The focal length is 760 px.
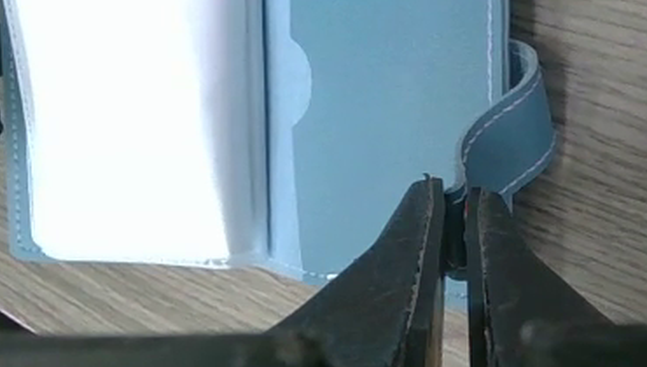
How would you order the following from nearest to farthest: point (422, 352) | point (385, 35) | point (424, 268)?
point (422, 352) < point (424, 268) < point (385, 35)

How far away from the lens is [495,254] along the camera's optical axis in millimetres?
104

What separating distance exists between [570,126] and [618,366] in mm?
142

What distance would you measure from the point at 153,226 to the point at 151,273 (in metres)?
0.045

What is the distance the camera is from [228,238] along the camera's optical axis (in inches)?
8.13

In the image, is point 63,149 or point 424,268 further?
point 63,149

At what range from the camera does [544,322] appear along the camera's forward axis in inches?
3.17

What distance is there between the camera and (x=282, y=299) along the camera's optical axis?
8.75 inches

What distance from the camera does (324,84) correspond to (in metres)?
0.189

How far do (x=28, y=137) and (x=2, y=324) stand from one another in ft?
0.356

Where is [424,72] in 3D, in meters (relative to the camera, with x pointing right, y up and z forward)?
(0.023, 0.025, 0.171)

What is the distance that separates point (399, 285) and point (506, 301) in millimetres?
14

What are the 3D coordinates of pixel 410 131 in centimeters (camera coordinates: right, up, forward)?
(2.1, 1.2, 17.6)

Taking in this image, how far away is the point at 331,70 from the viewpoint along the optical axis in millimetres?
187

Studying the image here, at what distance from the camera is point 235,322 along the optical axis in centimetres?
23.4

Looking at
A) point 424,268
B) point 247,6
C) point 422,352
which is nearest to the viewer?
point 422,352

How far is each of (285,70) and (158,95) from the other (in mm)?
32

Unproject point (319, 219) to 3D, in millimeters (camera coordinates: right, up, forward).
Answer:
(0, -9, 196)

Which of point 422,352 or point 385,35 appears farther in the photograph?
point 385,35

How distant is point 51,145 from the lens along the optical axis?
21.3 centimetres

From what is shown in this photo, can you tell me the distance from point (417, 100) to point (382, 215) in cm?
3.0

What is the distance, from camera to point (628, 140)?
0.158 m

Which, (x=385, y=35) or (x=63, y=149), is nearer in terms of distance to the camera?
(x=385, y=35)
